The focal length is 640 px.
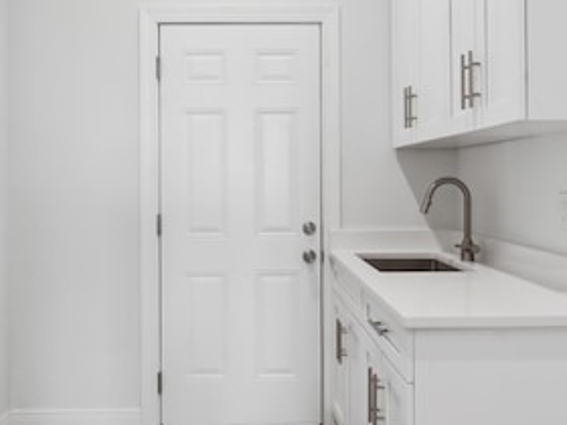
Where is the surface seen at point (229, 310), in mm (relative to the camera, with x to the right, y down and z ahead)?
(-268, 475, 3145)

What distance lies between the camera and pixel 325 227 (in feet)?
10.3

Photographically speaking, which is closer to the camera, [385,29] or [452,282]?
[452,282]

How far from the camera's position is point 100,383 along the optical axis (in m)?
3.11

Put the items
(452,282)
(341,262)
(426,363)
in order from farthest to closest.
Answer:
(341,262)
(452,282)
(426,363)

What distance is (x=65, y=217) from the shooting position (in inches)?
120

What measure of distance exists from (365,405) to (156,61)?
1.83 meters

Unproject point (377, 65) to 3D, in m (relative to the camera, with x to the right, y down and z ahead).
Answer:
(0.46, -0.72, 3.11)

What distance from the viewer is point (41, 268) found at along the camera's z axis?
121 inches

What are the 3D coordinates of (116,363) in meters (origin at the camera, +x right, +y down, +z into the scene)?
(-0.82, 0.73, 3.11)

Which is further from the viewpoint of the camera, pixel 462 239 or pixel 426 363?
pixel 462 239

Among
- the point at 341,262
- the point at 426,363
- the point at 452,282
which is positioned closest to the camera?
the point at 426,363

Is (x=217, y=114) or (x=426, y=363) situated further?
(x=217, y=114)

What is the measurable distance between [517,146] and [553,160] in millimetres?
315

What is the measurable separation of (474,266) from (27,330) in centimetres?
210

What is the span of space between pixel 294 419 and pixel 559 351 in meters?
1.71

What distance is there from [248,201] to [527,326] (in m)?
1.66

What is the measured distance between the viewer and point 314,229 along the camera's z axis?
3.14m

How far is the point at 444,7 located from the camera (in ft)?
7.50

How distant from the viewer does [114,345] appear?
10.2ft

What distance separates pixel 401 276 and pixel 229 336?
1113 millimetres

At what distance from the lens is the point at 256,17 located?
9.96 ft

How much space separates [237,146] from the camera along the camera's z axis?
310cm
